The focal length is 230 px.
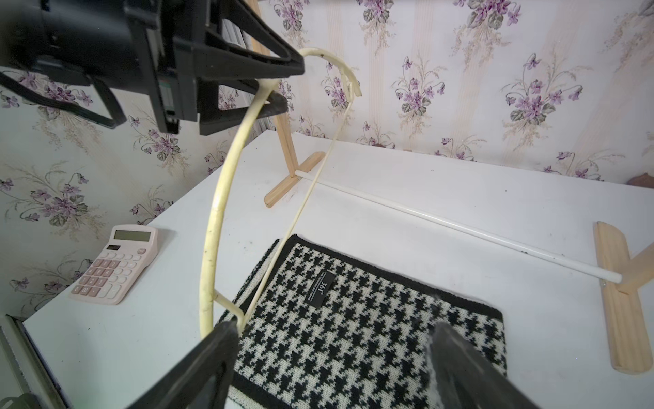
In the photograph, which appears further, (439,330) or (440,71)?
(440,71)

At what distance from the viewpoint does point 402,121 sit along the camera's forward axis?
0.618 m

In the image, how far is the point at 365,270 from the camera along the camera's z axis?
1.201 ft

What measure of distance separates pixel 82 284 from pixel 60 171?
215 mm

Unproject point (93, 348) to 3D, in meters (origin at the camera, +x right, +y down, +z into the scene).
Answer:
(-0.376, 0.216, 0.365)

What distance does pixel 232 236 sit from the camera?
0.494 metres

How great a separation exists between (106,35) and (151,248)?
455mm

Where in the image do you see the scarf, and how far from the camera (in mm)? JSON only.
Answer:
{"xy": [372, 301], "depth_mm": 332}

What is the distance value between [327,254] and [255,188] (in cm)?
30.4

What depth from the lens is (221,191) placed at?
171 mm

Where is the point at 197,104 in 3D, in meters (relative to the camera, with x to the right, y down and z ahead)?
(-0.093, -0.065, 0.162)

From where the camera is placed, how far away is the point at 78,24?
118mm

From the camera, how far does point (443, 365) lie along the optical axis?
8.1 centimetres

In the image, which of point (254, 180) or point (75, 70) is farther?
point (254, 180)

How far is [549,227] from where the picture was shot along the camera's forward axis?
0.398 meters

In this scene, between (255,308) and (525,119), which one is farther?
(525,119)

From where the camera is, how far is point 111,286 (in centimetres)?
42.4

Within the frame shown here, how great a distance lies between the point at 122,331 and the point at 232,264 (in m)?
0.190
